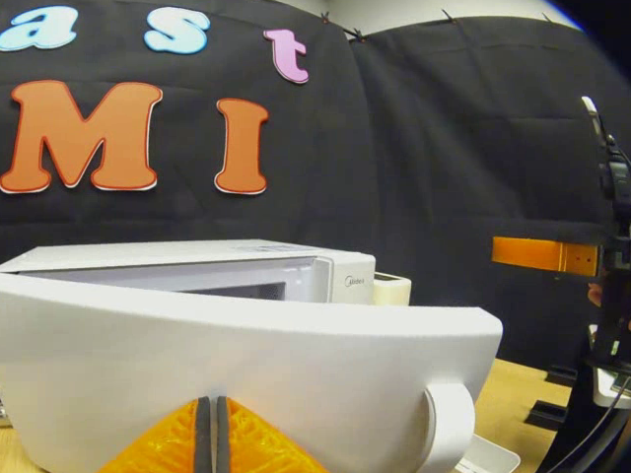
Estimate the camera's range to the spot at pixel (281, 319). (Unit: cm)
14.0 centimeters

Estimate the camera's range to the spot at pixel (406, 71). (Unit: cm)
103.9 centimeters

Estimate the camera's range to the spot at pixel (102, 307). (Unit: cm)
12.6 centimeters

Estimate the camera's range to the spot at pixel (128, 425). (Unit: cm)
12.9 centimeters

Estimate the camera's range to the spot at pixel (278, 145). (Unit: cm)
89.2 centimeters

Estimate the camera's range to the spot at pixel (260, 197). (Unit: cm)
84.5 centimeters

